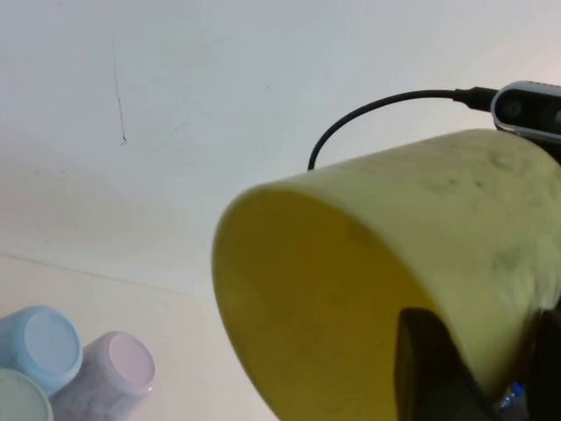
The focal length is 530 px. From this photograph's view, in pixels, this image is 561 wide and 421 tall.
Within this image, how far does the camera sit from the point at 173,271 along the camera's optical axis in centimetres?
74.5

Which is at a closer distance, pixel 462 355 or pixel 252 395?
pixel 462 355

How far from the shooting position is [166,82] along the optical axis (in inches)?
20.98

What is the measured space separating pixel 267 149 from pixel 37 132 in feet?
0.851

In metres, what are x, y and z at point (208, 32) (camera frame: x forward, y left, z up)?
(0.514, 0.067, 0.179)

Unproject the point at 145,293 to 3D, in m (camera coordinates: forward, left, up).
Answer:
(0.795, 0.197, -0.114)

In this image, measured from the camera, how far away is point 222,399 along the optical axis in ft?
2.506

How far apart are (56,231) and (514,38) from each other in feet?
2.026

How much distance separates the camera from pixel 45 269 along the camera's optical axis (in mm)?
657

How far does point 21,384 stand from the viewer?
1.088 ft

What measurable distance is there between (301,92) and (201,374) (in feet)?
1.391

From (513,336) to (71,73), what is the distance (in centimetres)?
47.1

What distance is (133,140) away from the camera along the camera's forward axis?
0.567 metres

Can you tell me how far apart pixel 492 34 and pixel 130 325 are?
0.600 meters

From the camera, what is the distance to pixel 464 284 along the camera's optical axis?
102mm

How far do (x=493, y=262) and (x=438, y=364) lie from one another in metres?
0.031

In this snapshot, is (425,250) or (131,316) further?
(131,316)

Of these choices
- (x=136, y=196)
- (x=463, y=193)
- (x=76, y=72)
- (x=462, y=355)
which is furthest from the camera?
(x=136, y=196)

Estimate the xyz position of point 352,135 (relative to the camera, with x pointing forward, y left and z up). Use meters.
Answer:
(0.691, -0.099, 0.107)

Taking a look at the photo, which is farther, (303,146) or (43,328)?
(303,146)

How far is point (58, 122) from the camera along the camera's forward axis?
51.3 centimetres

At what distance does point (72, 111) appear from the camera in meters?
0.512

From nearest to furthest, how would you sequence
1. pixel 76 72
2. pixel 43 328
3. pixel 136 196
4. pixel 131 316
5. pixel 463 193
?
pixel 463 193, pixel 43 328, pixel 76 72, pixel 136 196, pixel 131 316
